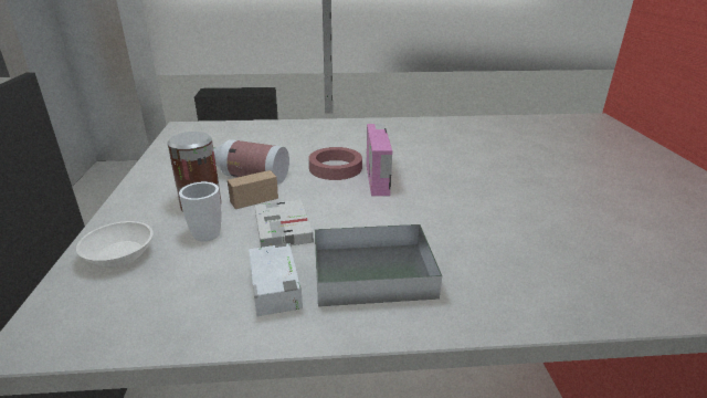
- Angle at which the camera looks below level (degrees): 29
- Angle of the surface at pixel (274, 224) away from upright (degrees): 90
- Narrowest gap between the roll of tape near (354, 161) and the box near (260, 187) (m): 0.096
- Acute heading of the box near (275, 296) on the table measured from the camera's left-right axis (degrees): 75
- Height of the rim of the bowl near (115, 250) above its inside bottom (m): 0.022
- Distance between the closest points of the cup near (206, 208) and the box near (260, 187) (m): 0.052
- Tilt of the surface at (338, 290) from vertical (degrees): 0
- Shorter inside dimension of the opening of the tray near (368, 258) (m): 0.115
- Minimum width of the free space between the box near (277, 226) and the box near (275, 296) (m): 0.039
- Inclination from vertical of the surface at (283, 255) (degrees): 90
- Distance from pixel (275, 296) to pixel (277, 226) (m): 0.166
